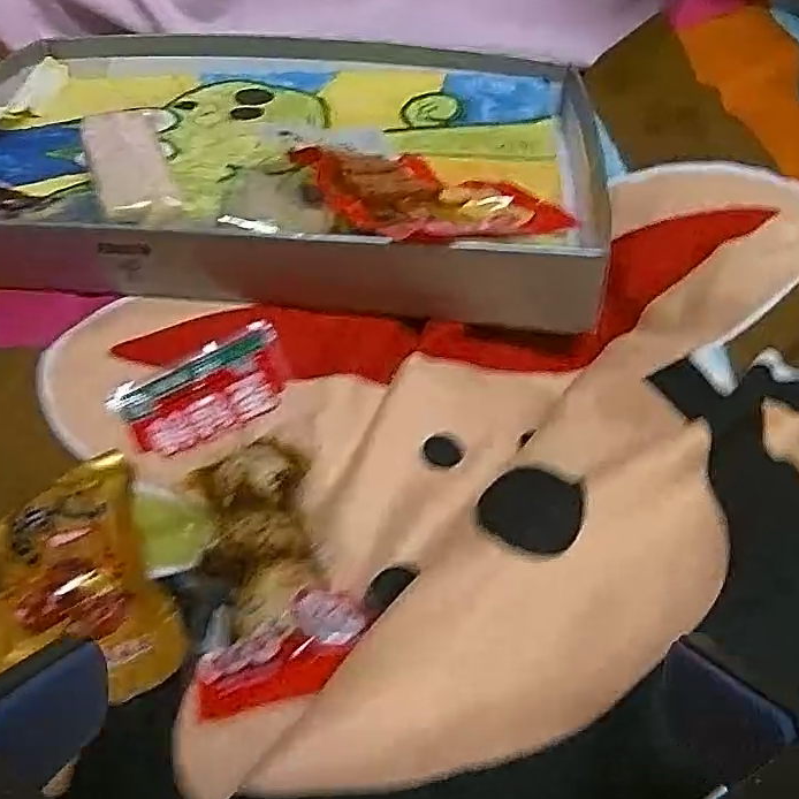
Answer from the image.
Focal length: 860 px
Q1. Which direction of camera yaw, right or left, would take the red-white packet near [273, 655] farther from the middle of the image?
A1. right

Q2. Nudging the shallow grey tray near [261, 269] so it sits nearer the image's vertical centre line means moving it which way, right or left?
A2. right

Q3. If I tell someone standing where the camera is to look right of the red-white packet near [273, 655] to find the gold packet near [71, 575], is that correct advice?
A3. no

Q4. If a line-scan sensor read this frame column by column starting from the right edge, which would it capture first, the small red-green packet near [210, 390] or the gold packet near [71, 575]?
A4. the small red-green packet

